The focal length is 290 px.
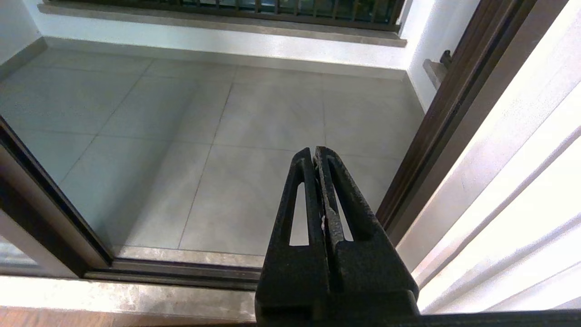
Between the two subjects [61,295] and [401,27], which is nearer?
[61,295]

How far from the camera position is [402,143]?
158.8cm

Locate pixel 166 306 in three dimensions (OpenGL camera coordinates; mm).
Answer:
(-420, -481, -984)

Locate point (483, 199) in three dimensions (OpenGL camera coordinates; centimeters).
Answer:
(31.0, -5.6, -46.5)

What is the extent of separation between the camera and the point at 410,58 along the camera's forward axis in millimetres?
2035

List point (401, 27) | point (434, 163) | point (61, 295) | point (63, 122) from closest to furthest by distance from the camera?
point (434, 163)
point (61, 295)
point (63, 122)
point (401, 27)

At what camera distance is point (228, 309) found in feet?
3.21

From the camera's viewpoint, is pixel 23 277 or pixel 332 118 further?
pixel 332 118

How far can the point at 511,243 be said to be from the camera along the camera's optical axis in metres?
0.44

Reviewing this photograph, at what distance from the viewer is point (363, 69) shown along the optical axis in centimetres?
204.3

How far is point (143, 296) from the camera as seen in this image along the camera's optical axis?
3.295ft

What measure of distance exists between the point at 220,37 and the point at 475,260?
1.95 metres

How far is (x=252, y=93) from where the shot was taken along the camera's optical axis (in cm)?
180.2

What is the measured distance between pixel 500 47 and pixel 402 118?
138.3cm

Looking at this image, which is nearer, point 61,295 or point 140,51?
point 61,295

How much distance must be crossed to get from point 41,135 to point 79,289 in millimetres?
917

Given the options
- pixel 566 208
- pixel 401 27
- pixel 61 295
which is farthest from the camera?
pixel 401 27

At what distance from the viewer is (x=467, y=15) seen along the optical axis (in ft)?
4.94

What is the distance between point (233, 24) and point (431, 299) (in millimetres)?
1869

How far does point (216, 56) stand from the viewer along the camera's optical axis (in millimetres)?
2033

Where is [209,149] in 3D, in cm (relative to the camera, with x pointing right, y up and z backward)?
(-41.1, 7.6, -149.4)

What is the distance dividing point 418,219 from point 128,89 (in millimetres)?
1773

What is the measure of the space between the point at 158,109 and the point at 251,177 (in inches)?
28.76
